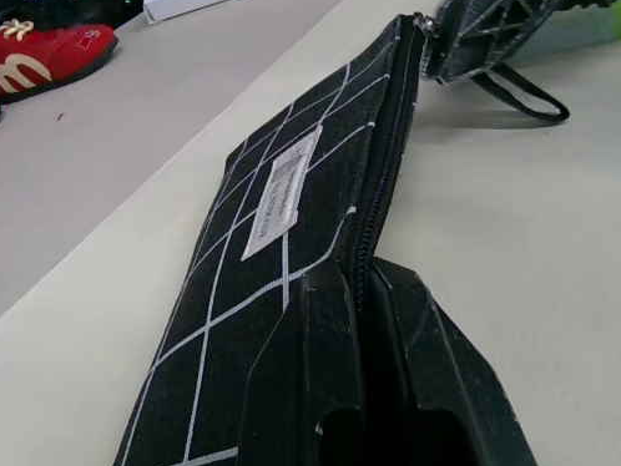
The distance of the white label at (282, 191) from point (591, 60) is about 182 mm.
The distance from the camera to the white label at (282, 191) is 170 mm.
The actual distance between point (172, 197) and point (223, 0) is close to 421 mm.
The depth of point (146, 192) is 315 mm.
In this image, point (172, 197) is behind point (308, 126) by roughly 104 mm.
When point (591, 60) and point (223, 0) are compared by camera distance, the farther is point (223, 0).
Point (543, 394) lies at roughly 134 mm from the camera.
